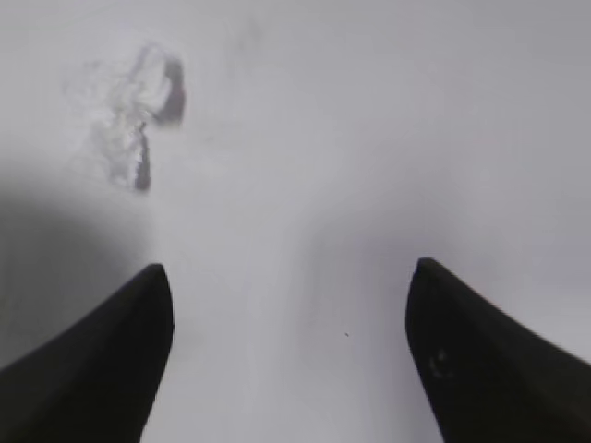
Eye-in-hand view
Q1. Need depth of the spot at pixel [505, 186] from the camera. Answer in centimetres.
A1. roughly 34.8 centimetres

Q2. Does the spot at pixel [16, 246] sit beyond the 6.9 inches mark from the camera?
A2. yes

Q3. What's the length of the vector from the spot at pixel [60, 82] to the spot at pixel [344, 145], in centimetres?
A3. roughly 20.4 centimetres

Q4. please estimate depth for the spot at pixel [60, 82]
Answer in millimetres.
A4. roughly 317 millimetres

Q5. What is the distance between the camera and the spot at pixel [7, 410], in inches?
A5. roughly 2.5 inches

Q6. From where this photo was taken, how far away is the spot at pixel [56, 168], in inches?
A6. roughly 12.6 inches

